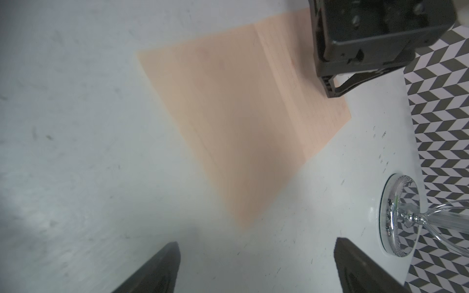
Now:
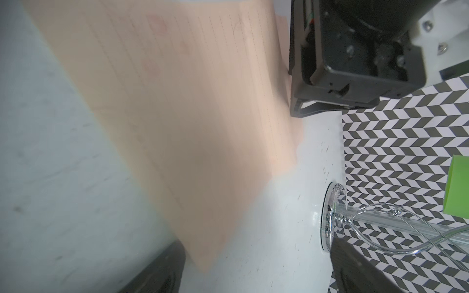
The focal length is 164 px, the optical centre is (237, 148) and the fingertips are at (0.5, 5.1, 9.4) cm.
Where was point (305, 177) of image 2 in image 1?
[349, 163]
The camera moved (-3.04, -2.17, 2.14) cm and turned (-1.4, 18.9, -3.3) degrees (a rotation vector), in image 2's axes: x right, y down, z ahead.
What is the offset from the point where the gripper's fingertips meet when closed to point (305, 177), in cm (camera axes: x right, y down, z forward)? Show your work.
In image 1: (349, 163)
Lens distortion: small
Corrected for the turn = (349, 163) rotated by (1.4, -18.9, 3.3) degrees = (281, 161)
Shift in x = 281 - 305 = -24 px
Pixels from centre = 281 - 237 = 44 px
Depth = (focal length · move right - pixels from centre · move ahead) / shift = (164 · (-3.04) - 44 · 2.14) / (-24) = (-498.56 - 94.16) / (-24) = -592.72 / (-24) = 24.7 cm
Right of the camera ≈ 10.3 cm
Down from the camera ≈ 4.0 cm
Offset = (right, down, depth) - fingertips = (10.3, 4.0, 24.7) - (0.5, 5.1, 9.4) = (9.8, -1.1, 15.3) cm
Between the fingers? no
